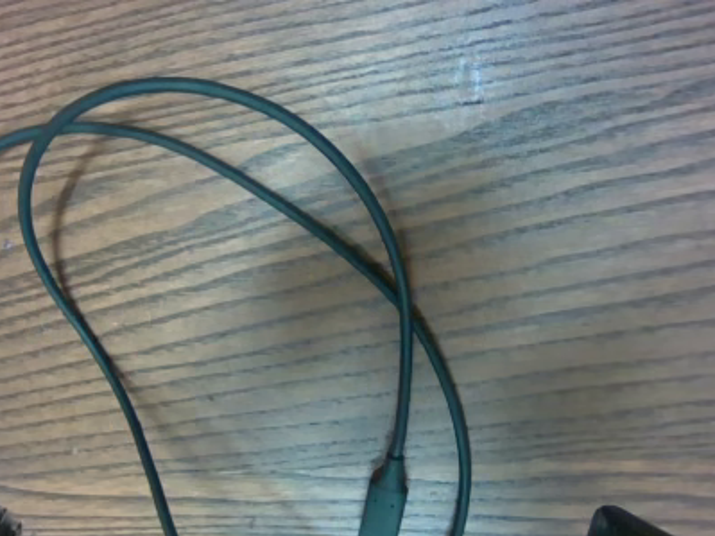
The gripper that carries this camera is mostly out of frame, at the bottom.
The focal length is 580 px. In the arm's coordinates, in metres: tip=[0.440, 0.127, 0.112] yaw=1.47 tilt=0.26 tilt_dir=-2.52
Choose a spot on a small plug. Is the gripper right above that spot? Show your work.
Small plug: at (387, 492)
Spot straight below the gripper: (363, 343)
Gap right in the picture ≈ 0.011 m
Gap up in the picture ≈ -0.054 m
Picture right, in the arm's axes = (cos(yaw), sin(yaw)) = (cos(1.47), sin(1.47)) = (0.101, 0.995)
Picture up, in the arm's axes = (-sin(yaw), cos(yaw)) = (-0.995, 0.101)
Move = gap right * picture right + gap up * picture up = 0.011 * (0.101, 0.995) + (-0.054) * (-0.995, 0.101) = (0.055, 0.005) m
Goal = tip + move = (0.440, 0.127) + (0.055, 0.005) = (0.495, 0.132) m
Distance to move = sqrt(0.055^2 + 0.005^2) = 0.055 m
Lined up (within 0.02 m)? 0.055 >= 0.02, so no
